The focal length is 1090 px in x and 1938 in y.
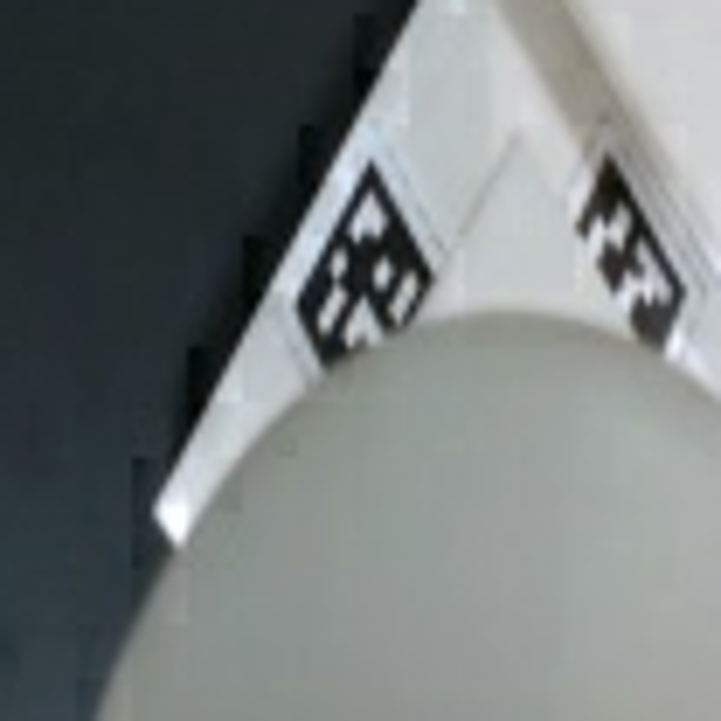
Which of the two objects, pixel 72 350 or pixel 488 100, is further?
pixel 72 350

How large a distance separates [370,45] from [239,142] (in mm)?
26

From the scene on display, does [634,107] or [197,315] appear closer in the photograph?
[634,107]

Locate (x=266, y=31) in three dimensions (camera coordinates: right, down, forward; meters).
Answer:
(-0.017, -0.033, 0.198)

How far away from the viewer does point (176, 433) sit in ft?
0.676

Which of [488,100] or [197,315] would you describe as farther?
[197,315]

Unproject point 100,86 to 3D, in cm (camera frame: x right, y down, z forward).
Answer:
(-4.6, -2.8, 20.1)

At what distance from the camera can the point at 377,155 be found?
186mm

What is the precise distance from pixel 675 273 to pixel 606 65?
27 mm

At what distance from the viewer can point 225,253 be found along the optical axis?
7.97 inches

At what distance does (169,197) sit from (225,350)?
1.8 cm

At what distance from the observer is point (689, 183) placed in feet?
0.548

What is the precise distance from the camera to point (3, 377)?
0.678 ft

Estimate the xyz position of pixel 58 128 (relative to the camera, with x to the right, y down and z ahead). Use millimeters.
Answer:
(-54, -23, 202)

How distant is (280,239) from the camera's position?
20.2 cm

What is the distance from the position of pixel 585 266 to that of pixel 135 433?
0.326 feet

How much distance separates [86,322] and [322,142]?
1.87 inches

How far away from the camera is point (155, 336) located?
0.204 metres

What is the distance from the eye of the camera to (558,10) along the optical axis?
0.601ft

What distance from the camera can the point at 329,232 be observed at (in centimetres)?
18.9
